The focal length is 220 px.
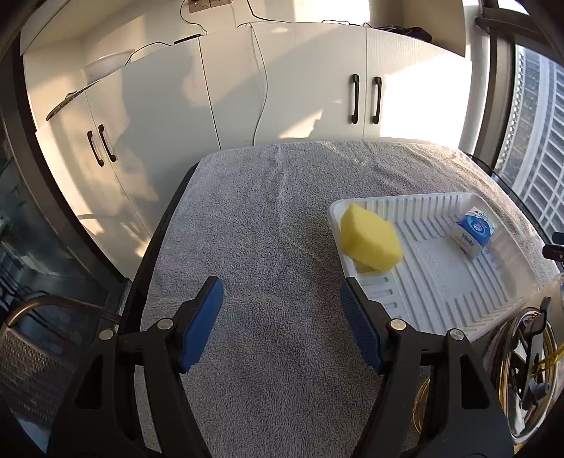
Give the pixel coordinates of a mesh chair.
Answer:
[32,359]

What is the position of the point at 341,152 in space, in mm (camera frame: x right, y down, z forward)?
(124, -148, 412)

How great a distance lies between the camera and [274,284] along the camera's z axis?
215 mm

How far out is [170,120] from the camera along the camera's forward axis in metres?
0.465

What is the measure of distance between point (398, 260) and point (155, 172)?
64.9 centimetres

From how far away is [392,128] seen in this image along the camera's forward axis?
0.505 meters

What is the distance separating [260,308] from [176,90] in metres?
0.518

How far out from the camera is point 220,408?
0.413 ft

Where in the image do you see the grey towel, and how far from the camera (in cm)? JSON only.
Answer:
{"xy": [268, 218], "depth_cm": 28.4}

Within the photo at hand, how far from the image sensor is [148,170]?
55.9 centimetres

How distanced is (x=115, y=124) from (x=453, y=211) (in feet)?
2.638

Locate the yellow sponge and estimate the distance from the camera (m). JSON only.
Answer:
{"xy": [371, 238], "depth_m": 0.186}

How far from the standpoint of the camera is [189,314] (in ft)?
0.264

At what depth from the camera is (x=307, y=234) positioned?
0.849 feet

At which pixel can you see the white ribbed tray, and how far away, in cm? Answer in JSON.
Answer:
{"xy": [437, 282], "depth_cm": 18.8}

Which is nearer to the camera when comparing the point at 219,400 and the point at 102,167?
the point at 219,400

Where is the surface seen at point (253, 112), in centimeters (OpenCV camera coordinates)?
(-6.4, -27.3, 47.5)

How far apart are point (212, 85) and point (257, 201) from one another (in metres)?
0.335

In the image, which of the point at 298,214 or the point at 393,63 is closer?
the point at 298,214

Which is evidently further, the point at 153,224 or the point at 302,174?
the point at 153,224

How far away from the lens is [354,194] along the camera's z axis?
31.0cm
